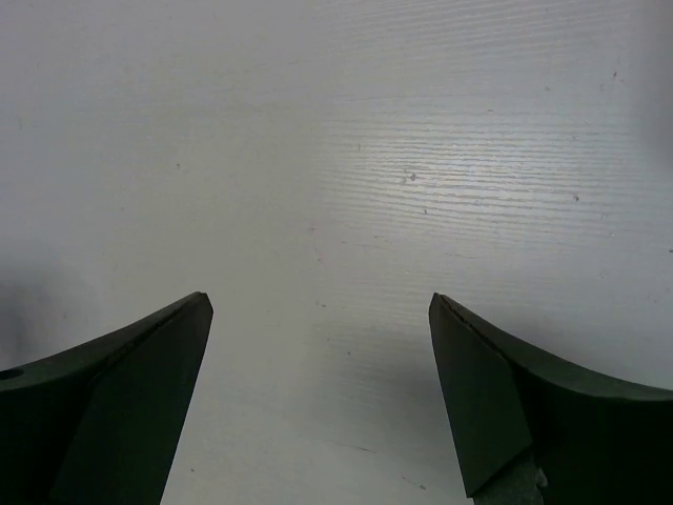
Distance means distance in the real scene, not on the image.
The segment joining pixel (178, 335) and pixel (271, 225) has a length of 0.177 meters.
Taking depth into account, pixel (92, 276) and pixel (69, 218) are 0.060 meters apart.
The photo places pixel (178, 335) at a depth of 0.122 meters.
